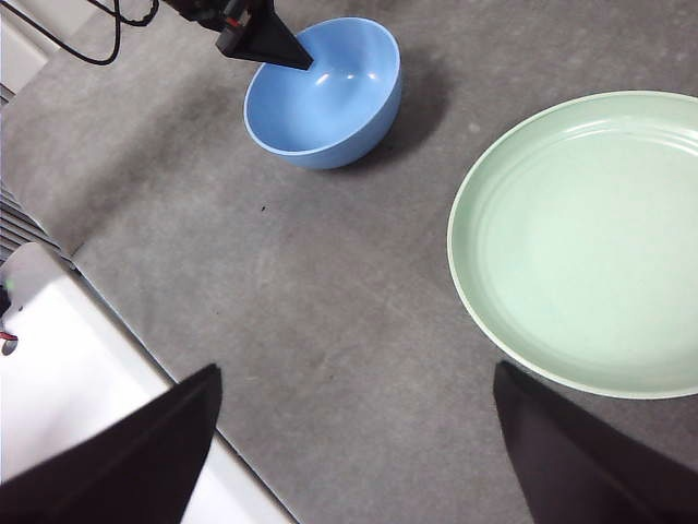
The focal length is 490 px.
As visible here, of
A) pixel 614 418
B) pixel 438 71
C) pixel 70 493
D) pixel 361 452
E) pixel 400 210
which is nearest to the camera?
pixel 70 493

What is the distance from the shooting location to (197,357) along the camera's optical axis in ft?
1.277

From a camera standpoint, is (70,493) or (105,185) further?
(105,185)

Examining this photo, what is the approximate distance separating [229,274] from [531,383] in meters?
0.338

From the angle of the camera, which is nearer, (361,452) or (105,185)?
(361,452)

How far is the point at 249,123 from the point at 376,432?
25.8 cm

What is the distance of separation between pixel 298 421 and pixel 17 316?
334 mm

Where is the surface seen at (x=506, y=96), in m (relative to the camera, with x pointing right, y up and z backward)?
(0.117, 0.129, -0.389)

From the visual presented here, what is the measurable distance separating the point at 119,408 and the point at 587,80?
44.3 centimetres

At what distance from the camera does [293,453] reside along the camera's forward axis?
330 mm

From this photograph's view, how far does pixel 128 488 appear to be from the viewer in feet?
0.269

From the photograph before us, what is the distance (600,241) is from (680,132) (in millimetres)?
88

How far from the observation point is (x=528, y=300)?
12.42 inches

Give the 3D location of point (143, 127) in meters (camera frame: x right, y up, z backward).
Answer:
(-0.235, 0.146, -0.541)

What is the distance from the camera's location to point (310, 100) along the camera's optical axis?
17.90 inches

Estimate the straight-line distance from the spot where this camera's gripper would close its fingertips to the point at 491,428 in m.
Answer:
0.201

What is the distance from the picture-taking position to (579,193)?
33.3 centimetres

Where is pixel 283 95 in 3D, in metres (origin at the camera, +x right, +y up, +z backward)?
(-0.067, 0.149, -0.445)

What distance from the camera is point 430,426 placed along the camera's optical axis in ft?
1.006

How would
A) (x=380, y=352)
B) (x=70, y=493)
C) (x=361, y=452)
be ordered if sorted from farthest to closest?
(x=380, y=352) → (x=361, y=452) → (x=70, y=493)

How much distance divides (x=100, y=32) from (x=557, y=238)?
2.143ft

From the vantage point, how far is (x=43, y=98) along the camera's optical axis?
64.4 cm

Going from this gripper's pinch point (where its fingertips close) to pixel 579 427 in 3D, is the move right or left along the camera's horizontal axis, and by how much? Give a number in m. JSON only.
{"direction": "right", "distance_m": 0.039}

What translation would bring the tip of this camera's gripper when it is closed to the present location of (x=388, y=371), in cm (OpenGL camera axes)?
(2.0, -4.5, -20.7)

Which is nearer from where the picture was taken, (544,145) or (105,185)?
(544,145)

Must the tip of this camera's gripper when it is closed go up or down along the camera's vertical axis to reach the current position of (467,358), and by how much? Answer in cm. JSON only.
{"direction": "down", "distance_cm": 3.3}

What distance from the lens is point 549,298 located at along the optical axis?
0.312 m
